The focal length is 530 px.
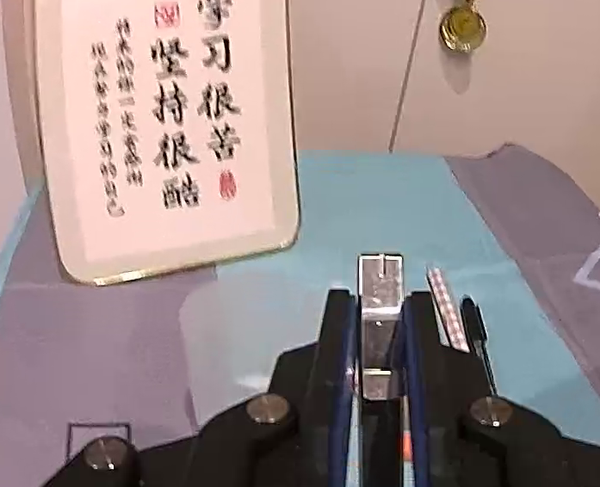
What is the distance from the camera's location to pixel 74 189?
1.146 feet

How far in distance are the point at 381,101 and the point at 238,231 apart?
0.40 meters

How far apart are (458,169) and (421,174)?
50mm

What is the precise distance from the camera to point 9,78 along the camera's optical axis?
1.962ft

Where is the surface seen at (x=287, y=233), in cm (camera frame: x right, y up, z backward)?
(-1.0, 0.8, -42.4)

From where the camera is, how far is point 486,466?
0.07 m

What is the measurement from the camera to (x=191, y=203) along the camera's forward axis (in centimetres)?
38.7

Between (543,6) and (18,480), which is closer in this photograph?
(18,480)

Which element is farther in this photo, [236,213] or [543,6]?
[543,6]

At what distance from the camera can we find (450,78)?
0.70 metres

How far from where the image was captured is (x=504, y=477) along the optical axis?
67 millimetres

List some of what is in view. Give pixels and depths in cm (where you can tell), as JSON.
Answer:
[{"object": "striped pen", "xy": [446, 319]}, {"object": "blue mat", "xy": [384, 199], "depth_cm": 50.0}, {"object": "medal", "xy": [463, 31], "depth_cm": 63.4}, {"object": "framed calligraphy board", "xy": [164, 113], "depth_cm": 36.2}, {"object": "flat silver bar", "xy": [381, 440], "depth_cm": 11.6}, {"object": "frosted cup", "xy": [246, 336], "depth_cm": 35.8}]

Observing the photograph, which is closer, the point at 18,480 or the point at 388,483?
the point at 388,483

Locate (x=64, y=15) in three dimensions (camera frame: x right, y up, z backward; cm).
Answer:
(-16.9, 14.9, -31.5)

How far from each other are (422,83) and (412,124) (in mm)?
65

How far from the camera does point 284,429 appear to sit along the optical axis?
3.17 inches

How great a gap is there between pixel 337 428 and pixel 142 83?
32.5 cm

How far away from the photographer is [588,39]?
65.9 centimetres
